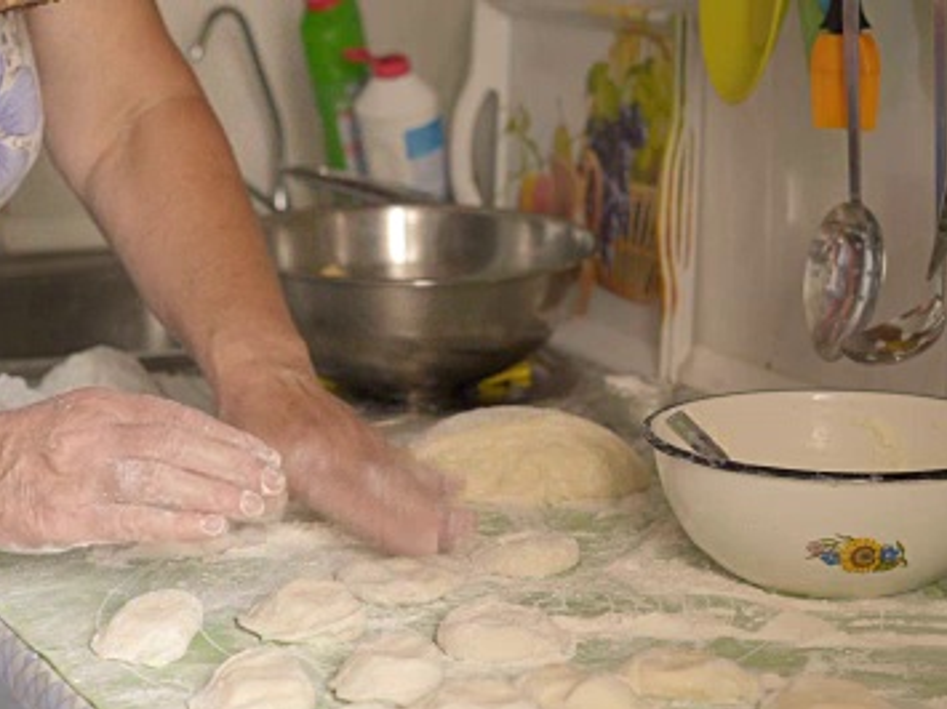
- Please tell me the depth of the plastic bottle at [404, 129] as seen from the camera.
- 2.43 m.
- Farther one, the white enamel bowl at [841, 486] or the flour dusted dough at [532, 457]?
- The flour dusted dough.
- Tell me the distance between the flour dusted dough at [532, 457] and the white enamel bowl at [841, 486].
- 0.30 m.
